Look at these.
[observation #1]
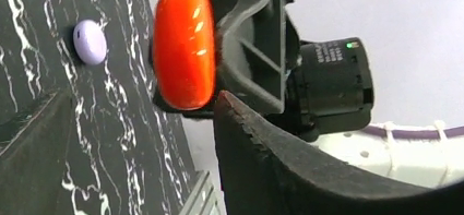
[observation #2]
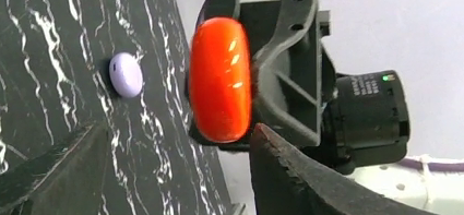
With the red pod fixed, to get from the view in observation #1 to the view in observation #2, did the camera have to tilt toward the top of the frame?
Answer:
yes
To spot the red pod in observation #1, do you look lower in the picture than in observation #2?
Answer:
no
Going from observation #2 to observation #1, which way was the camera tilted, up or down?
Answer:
down
